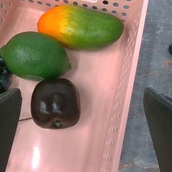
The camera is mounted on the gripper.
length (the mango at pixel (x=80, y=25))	11.6 centimeters.
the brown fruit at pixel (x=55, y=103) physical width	5.8 centimeters.
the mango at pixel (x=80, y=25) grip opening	5.7 centimeters.
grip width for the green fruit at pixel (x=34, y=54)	7.0 centimeters.
